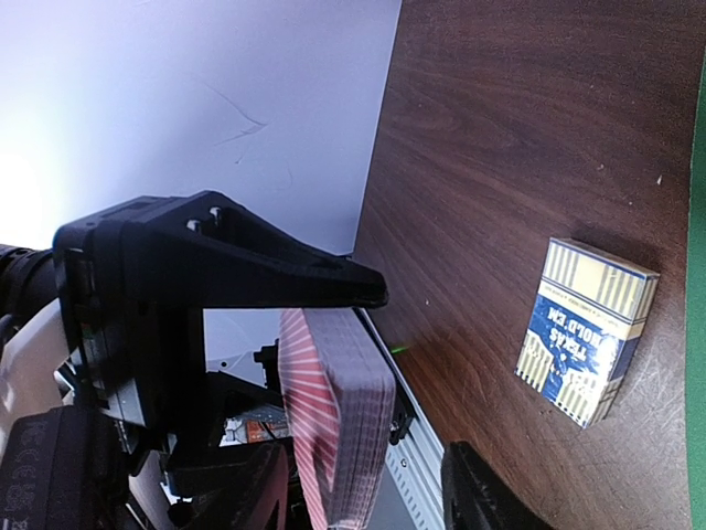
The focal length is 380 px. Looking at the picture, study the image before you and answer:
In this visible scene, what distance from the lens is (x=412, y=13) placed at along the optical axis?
36.7cm

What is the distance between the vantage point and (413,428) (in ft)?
1.255

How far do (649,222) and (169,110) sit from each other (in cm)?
51.5

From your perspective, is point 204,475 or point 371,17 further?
point 371,17

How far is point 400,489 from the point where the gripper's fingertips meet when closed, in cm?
37.8

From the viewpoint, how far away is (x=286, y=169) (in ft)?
1.683

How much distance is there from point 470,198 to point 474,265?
5.6 cm

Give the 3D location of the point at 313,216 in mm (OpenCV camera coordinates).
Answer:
(-68, -69, 566)

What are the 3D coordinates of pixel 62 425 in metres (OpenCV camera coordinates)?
(-0.066, 0.036, 0.059)

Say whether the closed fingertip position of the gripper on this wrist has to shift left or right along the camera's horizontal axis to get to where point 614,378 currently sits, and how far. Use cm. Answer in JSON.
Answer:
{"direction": "right", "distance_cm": 13.2}

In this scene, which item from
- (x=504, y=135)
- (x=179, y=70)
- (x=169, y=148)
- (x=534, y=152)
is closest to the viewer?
(x=534, y=152)

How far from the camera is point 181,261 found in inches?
3.61

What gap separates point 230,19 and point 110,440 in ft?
1.575

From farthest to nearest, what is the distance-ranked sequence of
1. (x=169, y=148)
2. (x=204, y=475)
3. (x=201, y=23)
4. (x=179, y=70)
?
(x=169, y=148) → (x=179, y=70) → (x=201, y=23) → (x=204, y=475)

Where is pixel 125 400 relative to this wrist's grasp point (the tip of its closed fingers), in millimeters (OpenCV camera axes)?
(-76, -10, 6)

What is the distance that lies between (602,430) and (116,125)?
1.948 ft

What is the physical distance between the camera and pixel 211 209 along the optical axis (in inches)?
4.81

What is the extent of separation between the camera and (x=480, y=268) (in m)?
0.286

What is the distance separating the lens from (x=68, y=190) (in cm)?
42.4

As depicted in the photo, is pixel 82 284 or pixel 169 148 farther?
pixel 169 148

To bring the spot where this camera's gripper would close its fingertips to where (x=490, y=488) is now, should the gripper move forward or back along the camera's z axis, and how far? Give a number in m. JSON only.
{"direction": "back", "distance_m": 0.026}

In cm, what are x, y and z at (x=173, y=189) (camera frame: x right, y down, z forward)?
(-26.1, -10.3, 47.9)

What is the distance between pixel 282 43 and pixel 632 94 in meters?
0.409

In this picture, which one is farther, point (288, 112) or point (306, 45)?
point (288, 112)

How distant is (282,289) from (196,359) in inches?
3.28

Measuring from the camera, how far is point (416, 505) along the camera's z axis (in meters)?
0.361

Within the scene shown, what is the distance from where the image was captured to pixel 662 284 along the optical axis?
0.144 metres
